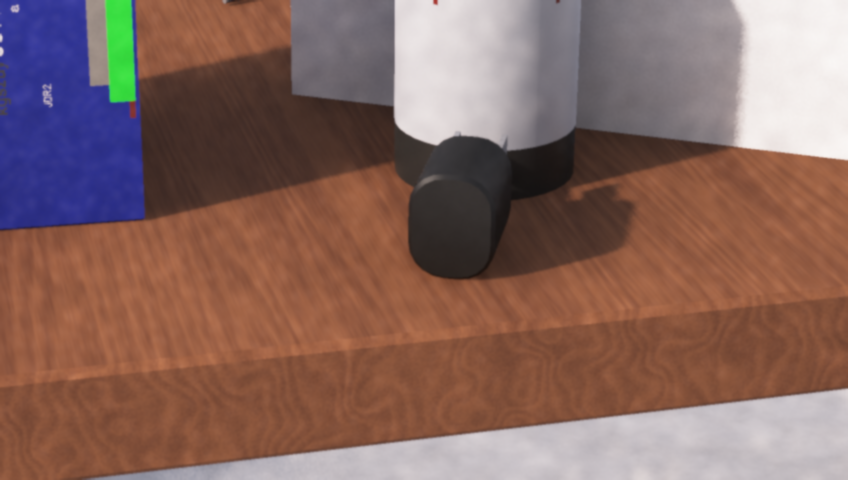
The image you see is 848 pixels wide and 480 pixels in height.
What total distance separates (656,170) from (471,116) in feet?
0.211

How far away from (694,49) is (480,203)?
12.1cm

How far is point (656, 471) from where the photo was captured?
6.354 ft

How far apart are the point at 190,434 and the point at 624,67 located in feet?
0.639

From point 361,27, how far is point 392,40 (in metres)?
0.010

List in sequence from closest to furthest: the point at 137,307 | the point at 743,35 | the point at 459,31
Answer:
the point at 137,307 → the point at 459,31 → the point at 743,35

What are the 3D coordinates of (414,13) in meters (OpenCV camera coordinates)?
(-0.003, -0.061, 0.592)

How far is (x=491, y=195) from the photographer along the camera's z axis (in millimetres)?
546

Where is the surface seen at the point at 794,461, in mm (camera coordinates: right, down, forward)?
(332, 198, 1956)

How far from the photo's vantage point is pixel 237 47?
0.722 meters

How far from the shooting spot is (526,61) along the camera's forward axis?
0.589 m

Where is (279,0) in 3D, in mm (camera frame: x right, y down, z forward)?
(-51, -84, 769)

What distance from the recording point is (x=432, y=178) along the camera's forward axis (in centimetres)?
54.6

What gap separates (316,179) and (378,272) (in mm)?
65

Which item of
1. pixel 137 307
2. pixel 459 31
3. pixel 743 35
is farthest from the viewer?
pixel 743 35

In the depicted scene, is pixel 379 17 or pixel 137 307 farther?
pixel 379 17

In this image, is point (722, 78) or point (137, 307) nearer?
point (137, 307)

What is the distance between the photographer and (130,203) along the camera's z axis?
0.585 m

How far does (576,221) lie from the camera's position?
1.941ft

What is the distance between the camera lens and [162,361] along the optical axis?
1.686ft

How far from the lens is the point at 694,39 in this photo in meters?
0.635
